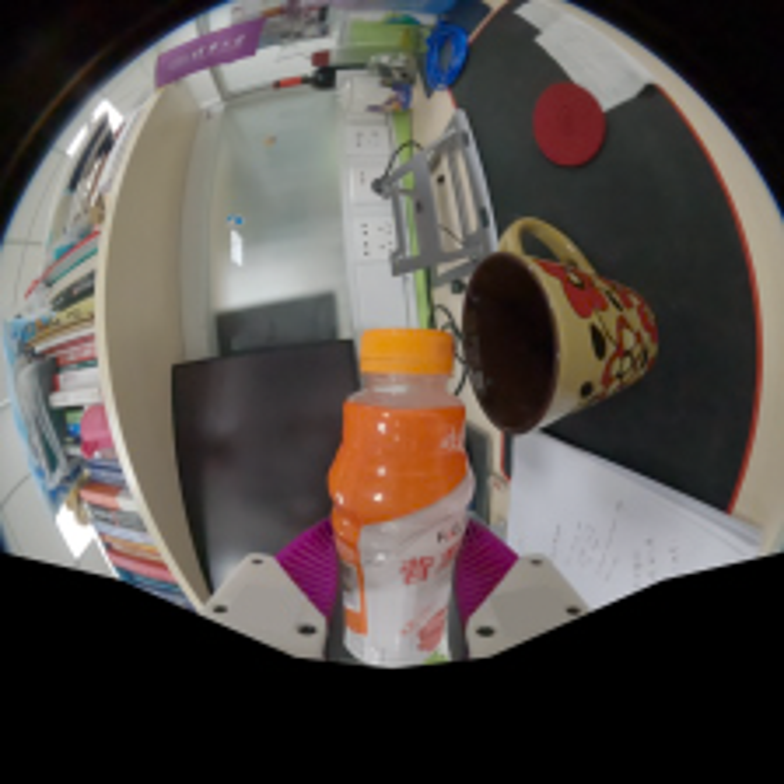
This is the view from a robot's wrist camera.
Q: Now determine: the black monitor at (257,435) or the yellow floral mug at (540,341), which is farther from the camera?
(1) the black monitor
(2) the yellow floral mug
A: (1)
